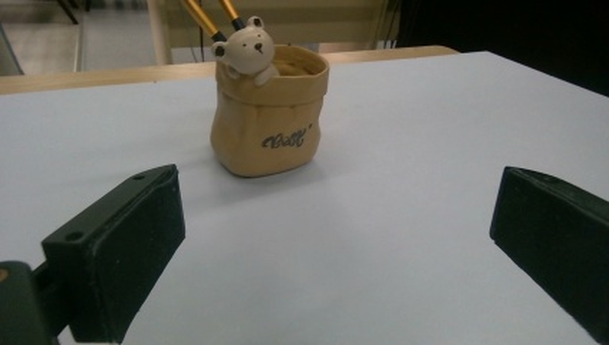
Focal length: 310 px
point (496, 278) depth estimate:
0.184 meters
farther target (point (400, 189), the small bear):
point (400, 189)
